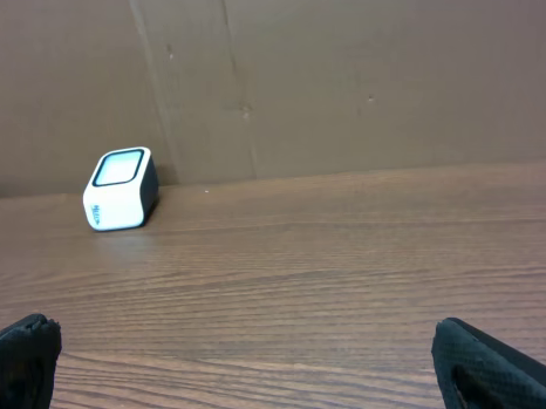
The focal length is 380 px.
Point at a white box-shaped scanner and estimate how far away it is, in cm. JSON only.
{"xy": [120, 197], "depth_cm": 54.9}
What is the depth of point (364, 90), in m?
0.558
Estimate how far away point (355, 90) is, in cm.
56.1
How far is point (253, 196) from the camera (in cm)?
60.0
